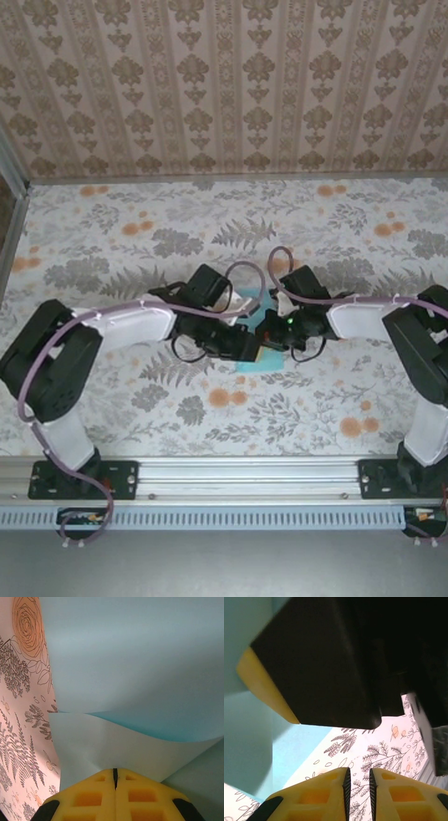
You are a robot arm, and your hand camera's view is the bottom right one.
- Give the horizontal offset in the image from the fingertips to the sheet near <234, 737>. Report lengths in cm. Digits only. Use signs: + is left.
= +6.7
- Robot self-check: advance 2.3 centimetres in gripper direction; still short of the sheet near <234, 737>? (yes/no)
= no
